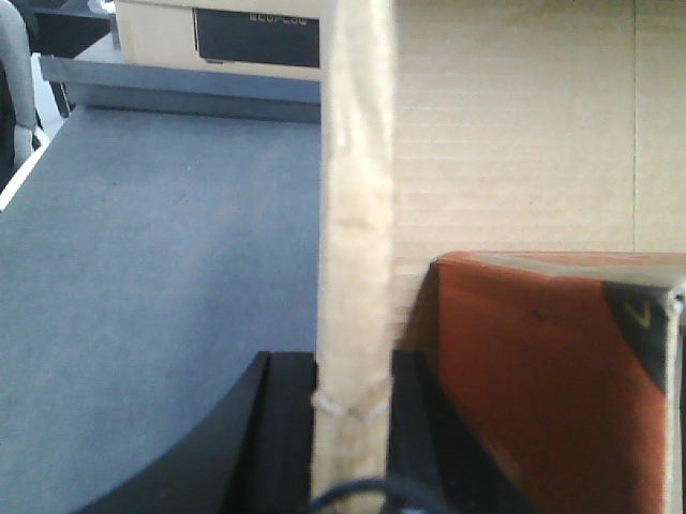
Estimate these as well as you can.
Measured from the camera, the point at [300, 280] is 24.9 inches away.
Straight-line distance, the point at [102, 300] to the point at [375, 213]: 22.1 inches.
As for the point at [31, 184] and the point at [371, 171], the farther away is the point at [31, 184].
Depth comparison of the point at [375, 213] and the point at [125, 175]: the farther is the point at [125, 175].
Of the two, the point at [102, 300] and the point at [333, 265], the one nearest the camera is the point at [333, 265].
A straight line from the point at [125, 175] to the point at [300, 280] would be 12.3 inches long.
